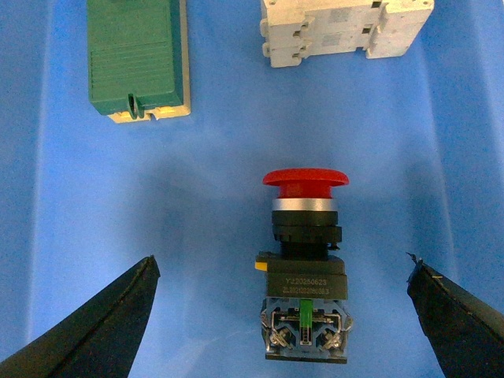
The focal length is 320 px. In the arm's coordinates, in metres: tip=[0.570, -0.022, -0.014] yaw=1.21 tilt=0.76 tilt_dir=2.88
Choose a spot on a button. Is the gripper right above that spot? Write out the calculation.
Button: at (302, 275)
Where the gripper would land: (278, 261)
Gap right in the picture ≈ 0.009 m
Gap up in the picture ≈ -0.005 m
Picture right, in the arm's axes = (cos(yaw), sin(yaw)) = (cos(1.21), sin(1.21)) = (0.353, 0.936)
Picture up, in the arm's axes = (-sin(yaw), cos(yaw)) = (-0.936, 0.353)
Move = gap right * picture right + gap up * picture up = 0.009 * (0.353, 0.936) + (-0.005) * (-0.936, 0.353) = (0.008, 0.007) m
New position = tip + move = (0.570, -0.022) + (0.008, 0.007) = (0.578, -0.015) m
Distance to move = sqrt(0.008^2 + 0.007^2) = 0.011 m
Lined up (within 0.02 m)? 0.011 < 0.02, so yes
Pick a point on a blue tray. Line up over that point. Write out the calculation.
Blue tray: at (64, 198)
Where the gripper would land: (278, 261)
Gap right in the picture ≈ -0.119 m
Gap up in the picture ≈ 0.033 m
Picture right, in the arm's axes = (cos(yaw), sin(yaw)) = (cos(1.21), sin(1.21)) = (0.353, 0.936)
Picture up, in the arm's axes = (-sin(yaw), cos(yaw)) = (-0.936, 0.353)
Move = gap right * picture right + gap up * picture up = -0.119 * (0.353, 0.936) + 0.033 * (-0.936, 0.353) = (-0.073, -0.100) m
New position = tip + move = (0.570, -0.022) + (-0.073, -0.100) = (0.497, -0.122) m
Distance to move = sqrt((-0.073)^2 + (-0.100)^2) = 0.124 m
Lined up already (within 0.02 m)? 0.124 >= 0.02, so no
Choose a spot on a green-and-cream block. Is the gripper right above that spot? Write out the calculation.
Green-and-cream block: at (138, 58)
Where the gripper would land: (278, 261)
Gap right in the picture ≈ -0.068 m
Gap up in the picture ≈ 0.095 m
Picture right, in the arm's axes = (cos(yaw), sin(yaw)) = (cos(1.21), sin(1.21)) = (0.353, 0.936)
Picture up, in the arm's axes = (-sin(yaw), cos(yaw)) = (-0.936, 0.353)
Move = gap right * picture right + gap up * picture up = -0.068 * (0.353, 0.936) + 0.095 * (-0.936, 0.353) = (-0.113, -0.030) m
New position = tip + move = (0.570, -0.022) + (-0.113, -0.030) = (0.457, -0.052) m
Distance to move = sqrt((-0.113)^2 + (-0.030)^2) = 0.117 m
Lined up (within 0.02 m)? 0.117 >= 0.02, so no
